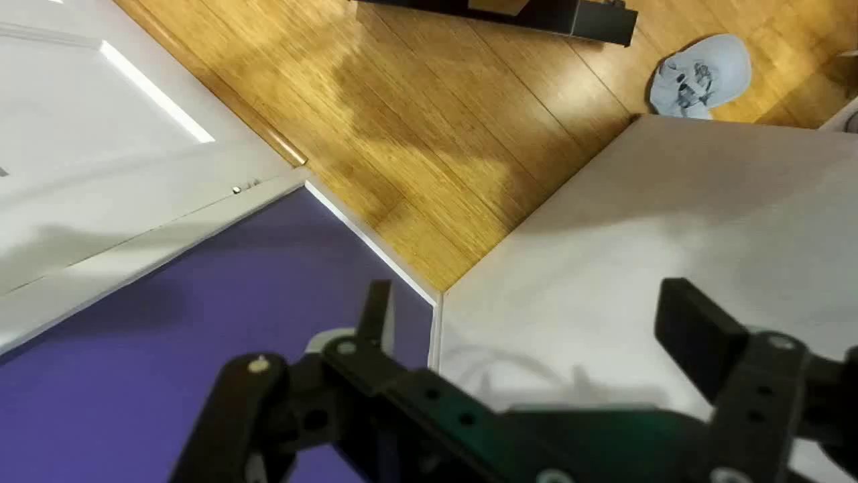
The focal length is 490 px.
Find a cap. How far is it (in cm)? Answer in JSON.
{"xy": [704, 77], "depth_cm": 86.8}
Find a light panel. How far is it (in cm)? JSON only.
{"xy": [604, 282], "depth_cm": 64.5}
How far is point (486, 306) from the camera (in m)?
0.886
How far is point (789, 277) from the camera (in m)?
0.430
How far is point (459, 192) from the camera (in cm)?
101.5
